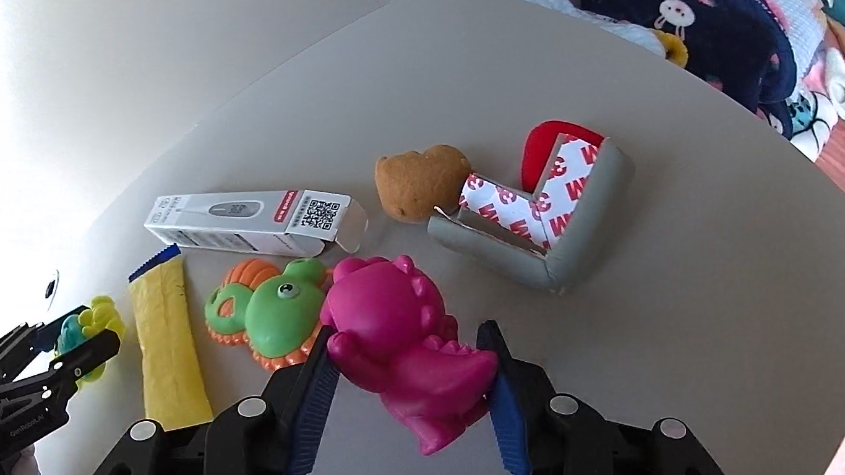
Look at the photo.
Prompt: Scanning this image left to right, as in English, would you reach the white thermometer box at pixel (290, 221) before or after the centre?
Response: before

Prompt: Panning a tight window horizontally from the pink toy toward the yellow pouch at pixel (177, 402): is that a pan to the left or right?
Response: left

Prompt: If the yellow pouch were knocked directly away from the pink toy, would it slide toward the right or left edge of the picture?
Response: left

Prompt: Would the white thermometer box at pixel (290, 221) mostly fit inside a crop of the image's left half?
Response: yes

